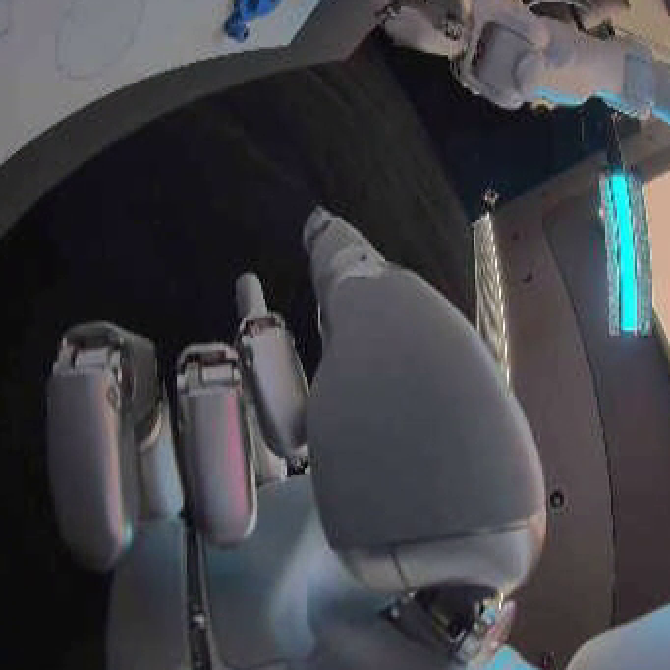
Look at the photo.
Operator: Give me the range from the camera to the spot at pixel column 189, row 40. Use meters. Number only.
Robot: 0.15
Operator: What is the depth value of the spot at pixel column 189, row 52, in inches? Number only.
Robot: 6
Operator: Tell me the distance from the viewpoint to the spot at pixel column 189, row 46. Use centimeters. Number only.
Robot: 16
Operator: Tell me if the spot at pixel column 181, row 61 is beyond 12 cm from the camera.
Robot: Yes
